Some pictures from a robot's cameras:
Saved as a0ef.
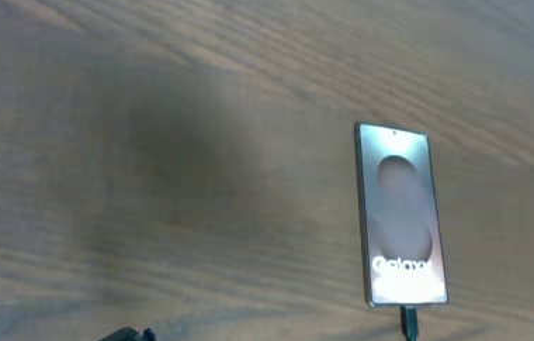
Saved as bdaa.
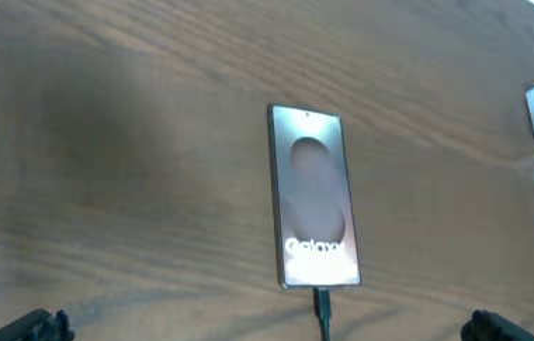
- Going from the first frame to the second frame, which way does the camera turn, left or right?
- right
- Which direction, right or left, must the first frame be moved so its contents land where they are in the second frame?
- left
